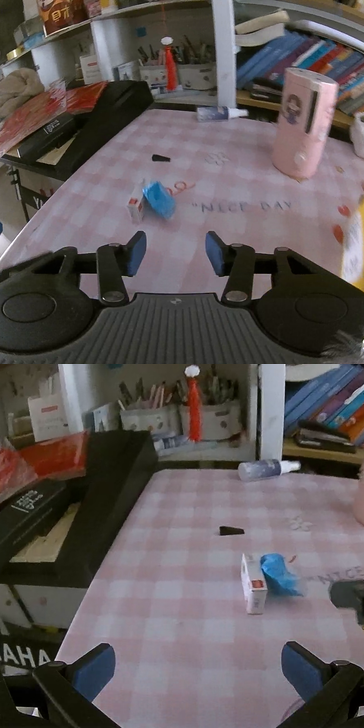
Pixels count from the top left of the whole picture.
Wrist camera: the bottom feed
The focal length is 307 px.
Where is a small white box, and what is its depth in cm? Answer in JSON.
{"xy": [254, 588], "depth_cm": 28.4}
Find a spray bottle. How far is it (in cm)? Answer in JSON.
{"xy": [266, 470], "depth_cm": 50.3}
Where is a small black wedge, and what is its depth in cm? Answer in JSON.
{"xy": [232, 530], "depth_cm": 39.1}
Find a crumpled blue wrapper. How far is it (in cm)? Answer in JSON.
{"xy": [279, 574], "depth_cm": 28.4}
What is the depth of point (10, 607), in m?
0.995
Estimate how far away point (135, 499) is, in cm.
47.1
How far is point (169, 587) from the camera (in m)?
0.324
